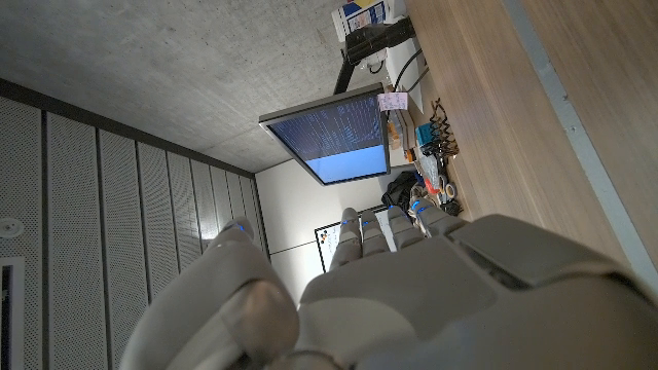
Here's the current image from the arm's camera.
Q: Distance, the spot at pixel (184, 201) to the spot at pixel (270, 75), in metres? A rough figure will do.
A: Close to 1.1 m.
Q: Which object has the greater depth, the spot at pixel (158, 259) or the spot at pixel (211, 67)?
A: Probably the spot at pixel (158, 259).
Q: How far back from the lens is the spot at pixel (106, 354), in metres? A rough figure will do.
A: Looks like 1.1 m.
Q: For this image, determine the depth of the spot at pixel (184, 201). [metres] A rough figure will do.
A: I'd say 1.7 m.
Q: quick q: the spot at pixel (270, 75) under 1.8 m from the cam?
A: yes
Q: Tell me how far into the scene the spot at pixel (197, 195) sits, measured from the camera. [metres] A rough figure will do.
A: It's about 1.8 m away.
